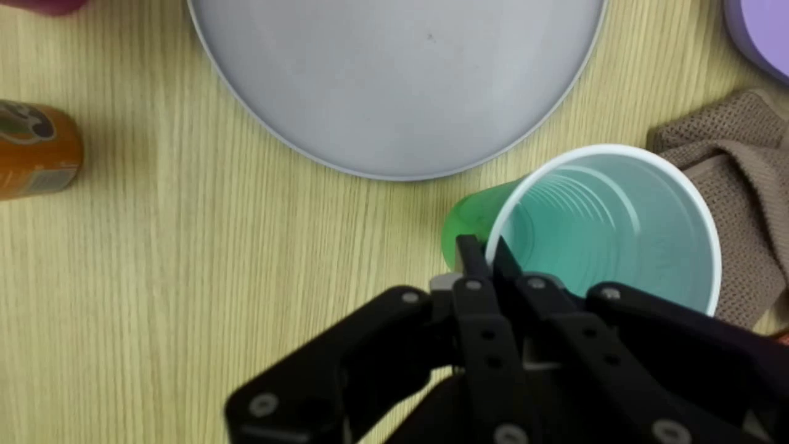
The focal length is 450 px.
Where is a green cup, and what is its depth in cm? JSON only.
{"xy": [601, 219], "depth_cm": 21.4}
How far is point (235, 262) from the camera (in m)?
0.310
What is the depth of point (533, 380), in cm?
9.5
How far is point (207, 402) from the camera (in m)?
0.324
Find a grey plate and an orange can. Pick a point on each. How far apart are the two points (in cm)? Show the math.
Grey plate: pixel (401, 87), depth ≈ 30.1 cm
Orange can: pixel (39, 133), depth ≈ 25.1 cm
Difference across the image ≈ 20.5 cm
Depth difference = 30.1 − 25.1 = 5.0 cm
Straight-line distance = √(difference across the image² + depth difference²) = √(20.5² + 5.0²) = 21.1 cm
